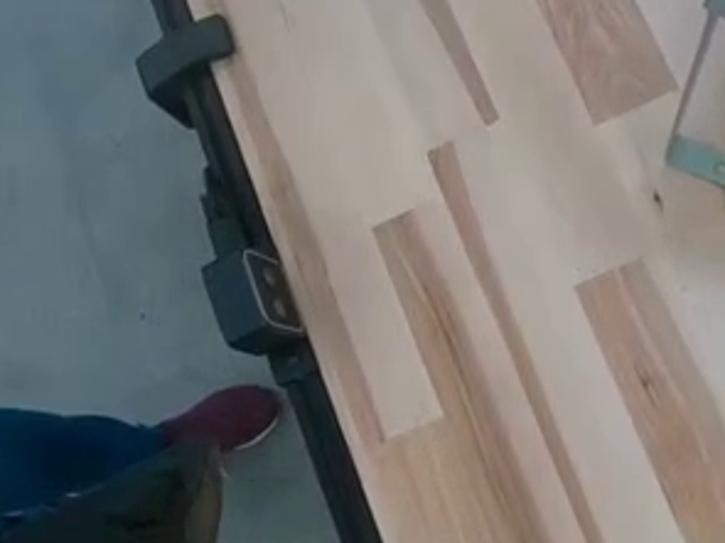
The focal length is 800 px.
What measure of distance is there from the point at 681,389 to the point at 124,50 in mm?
1294

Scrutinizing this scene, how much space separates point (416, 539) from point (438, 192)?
0.18m

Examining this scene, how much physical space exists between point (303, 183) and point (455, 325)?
122 mm

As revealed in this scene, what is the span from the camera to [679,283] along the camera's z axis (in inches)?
15.31

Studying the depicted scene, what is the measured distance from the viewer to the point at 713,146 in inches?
15.63

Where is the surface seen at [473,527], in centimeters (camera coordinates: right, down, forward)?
(5.7, 13.0, 39.3)

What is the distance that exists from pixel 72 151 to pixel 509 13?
1.16 metres

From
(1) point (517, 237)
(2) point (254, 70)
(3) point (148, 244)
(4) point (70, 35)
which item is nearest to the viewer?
(1) point (517, 237)

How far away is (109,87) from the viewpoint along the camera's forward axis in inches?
56.93

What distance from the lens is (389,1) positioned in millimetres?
470

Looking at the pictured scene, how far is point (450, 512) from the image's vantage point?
1.305 feet

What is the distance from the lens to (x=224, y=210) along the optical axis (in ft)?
1.49

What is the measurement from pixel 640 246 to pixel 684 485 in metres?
0.12

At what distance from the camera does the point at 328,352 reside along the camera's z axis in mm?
436

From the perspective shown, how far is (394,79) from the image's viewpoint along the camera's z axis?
459 mm

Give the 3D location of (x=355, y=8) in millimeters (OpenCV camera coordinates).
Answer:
(-3, -151, 476)

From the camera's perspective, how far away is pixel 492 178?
429 millimetres

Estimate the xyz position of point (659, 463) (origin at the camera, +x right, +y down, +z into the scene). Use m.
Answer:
(0.146, 0.094, 0.373)

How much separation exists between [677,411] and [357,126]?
9.14 inches

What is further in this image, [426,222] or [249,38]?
[249,38]

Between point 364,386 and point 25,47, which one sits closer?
point 364,386

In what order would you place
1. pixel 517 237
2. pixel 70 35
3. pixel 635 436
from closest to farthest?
pixel 635 436 → pixel 517 237 → pixel 70 35

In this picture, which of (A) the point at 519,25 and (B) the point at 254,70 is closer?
(A) the point at 519,25
